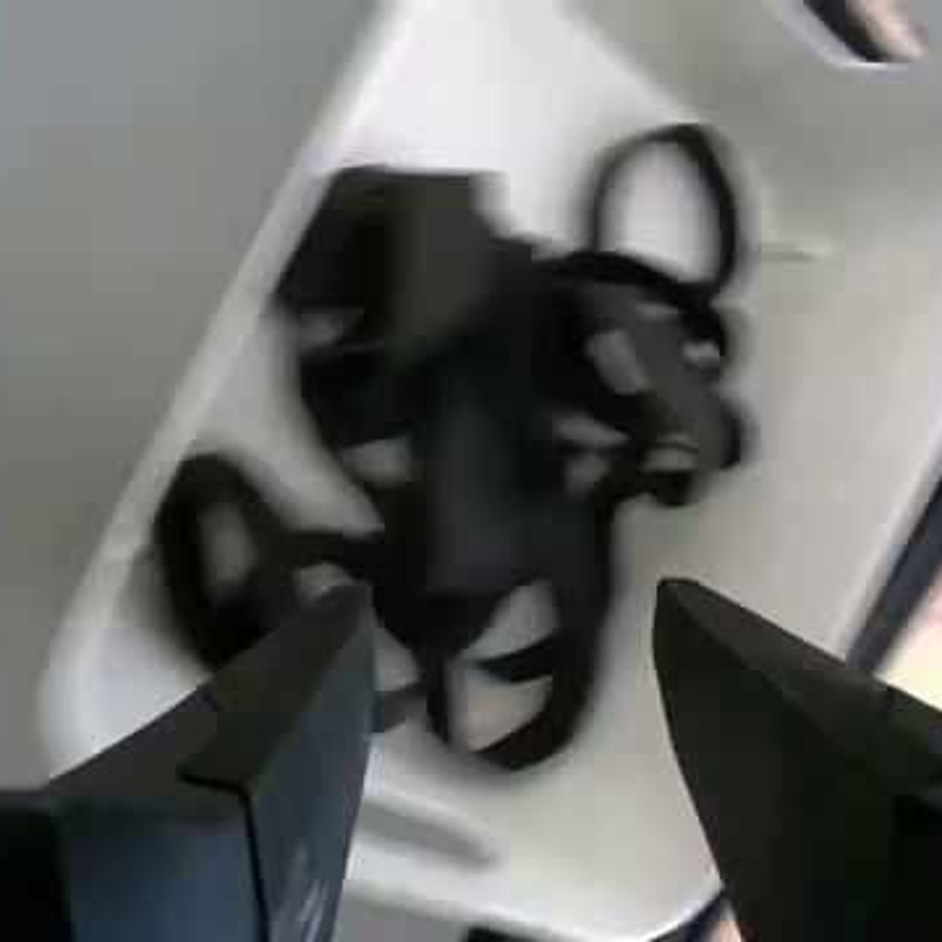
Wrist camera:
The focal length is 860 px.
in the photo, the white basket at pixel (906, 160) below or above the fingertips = Above
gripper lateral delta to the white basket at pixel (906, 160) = Right by 0.098 m
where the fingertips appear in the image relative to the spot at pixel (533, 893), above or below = Above
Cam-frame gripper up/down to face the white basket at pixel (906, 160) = Up
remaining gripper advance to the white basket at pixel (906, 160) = 0.117 m
